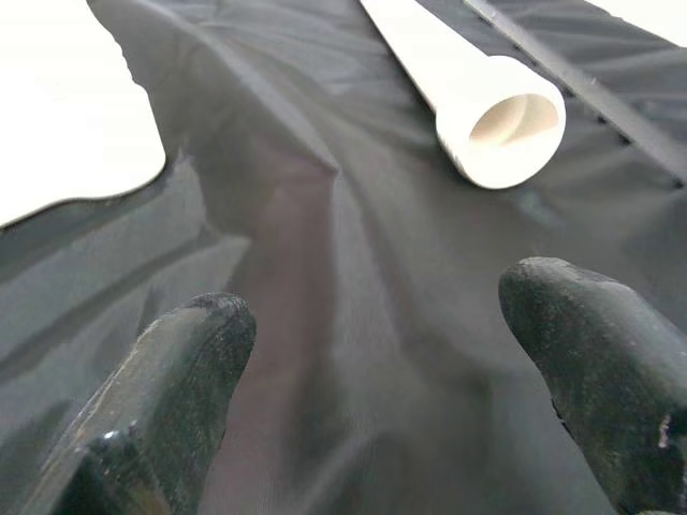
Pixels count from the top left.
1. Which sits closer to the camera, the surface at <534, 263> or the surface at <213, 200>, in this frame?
Closer: the surface at <534, 263>
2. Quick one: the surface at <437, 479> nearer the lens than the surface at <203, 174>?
yes
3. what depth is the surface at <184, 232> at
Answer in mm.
That's 183 millimetres.
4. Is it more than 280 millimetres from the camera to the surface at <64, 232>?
no
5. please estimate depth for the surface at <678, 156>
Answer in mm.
196 millimetres from the camera.
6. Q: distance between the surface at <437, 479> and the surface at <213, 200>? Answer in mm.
It comes to 146 millimetres.
